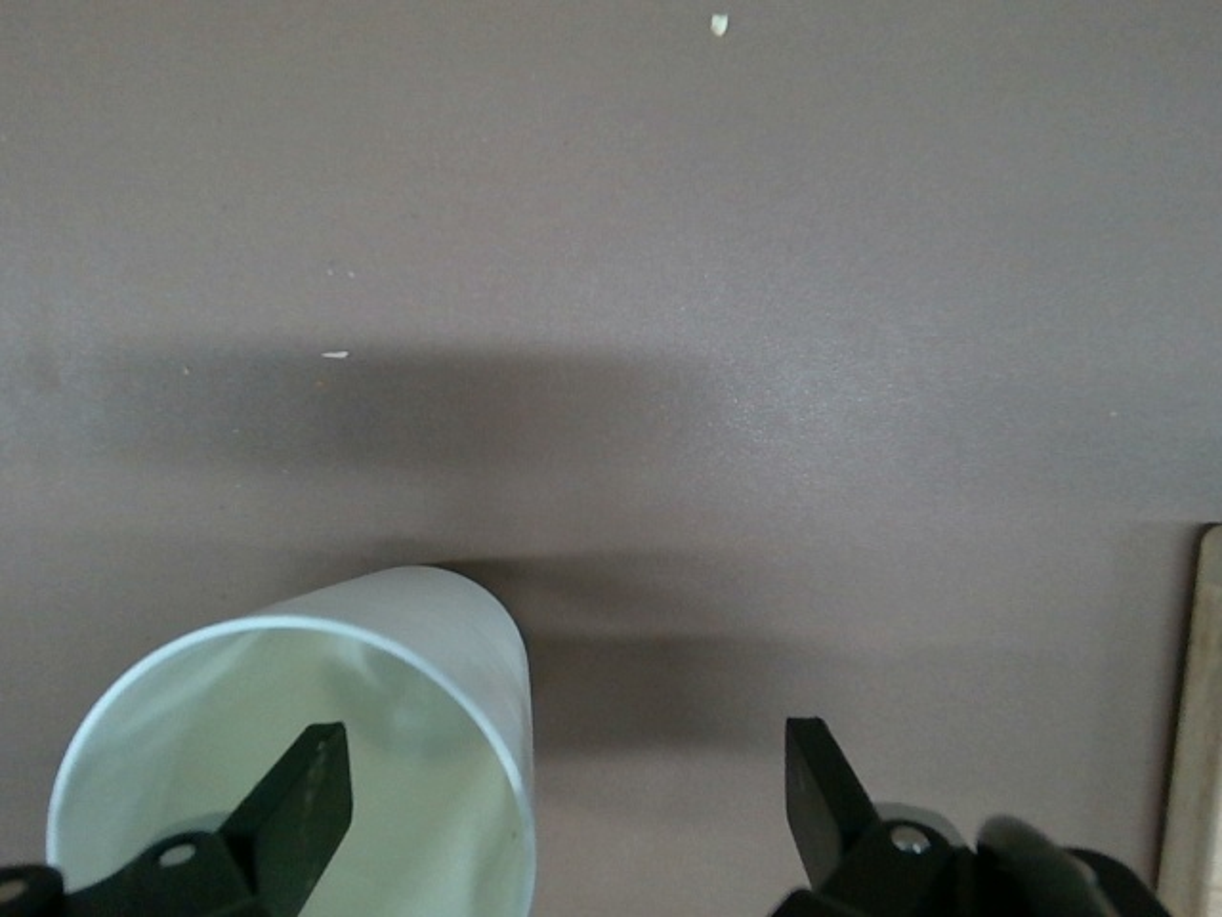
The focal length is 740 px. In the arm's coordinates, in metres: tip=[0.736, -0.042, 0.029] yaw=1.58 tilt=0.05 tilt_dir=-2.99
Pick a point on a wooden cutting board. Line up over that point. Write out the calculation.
Wooden cutting board: at (1190, 870)
Where the gripper would land: (566, 730)
Error right in the picture ≈ 0.159 m
Error up in the picture ≈ -0.049 m
Picture right, in the arm's axes = (cos(yaw), sin(yaw)) = (cos(1.58), sin(1.58)) = (-0.009, 1.000)
Picture up, in the arm's axes = (-sin(yaw), cos(yaw)) = (-1.000, -0.009)
Move = error right × picture right + error up × picture up = 0.159 × (-0.009, 1.000) + (-0.049) × (-1.000, -0.009) = (0.048, 0.159) m
Goal = tip + move = (0.736, -0.042) + (0.048, 0.159) = (0.784, 0.117) m
Distance to move = √(0.048² + 0.159²) = 0.166 m
Lined up already (within 0.02 m)? 0.166 ≥ 0.02, so no
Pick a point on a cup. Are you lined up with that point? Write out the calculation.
Cup: at (405, 654)
Where the gripper would land: (566, 730)
Error right in the picture ≈ -0.021 m
Error up in the picture ≈ 0.033 m
Picture right, in the arm's axes = (cos(yaw), sin(yaw)) = (cos(1.58), sin(1.58)) = (-0.009, 1.000)
Picture up, in the arm's axes = (-sin(yaw), cos(yaw)) = (-1.000, -0.009)
Move = error right × picture right + error up × picture up = -0.021 × (-0.009, 1.000) + 0.033 × (-1.000, -0.009) = (-0.033, -0.021) m
Goal = tip + move = (0.736, -0.042) + (-0.033, -0.021) = (0.703, -0.063) m
Distance to move = √((-0.033)² + (-0.021)²) = 0.039 m
Lined up (within 0.02 m)? 0.039 ≥ 0.02, so no
